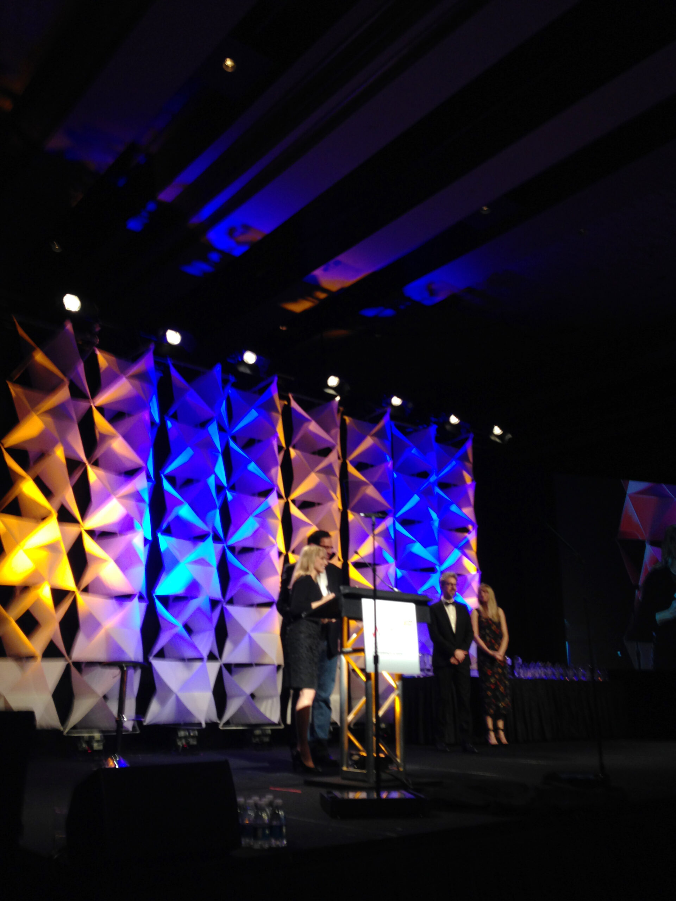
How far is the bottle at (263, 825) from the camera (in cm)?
385.4
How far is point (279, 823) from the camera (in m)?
3.84
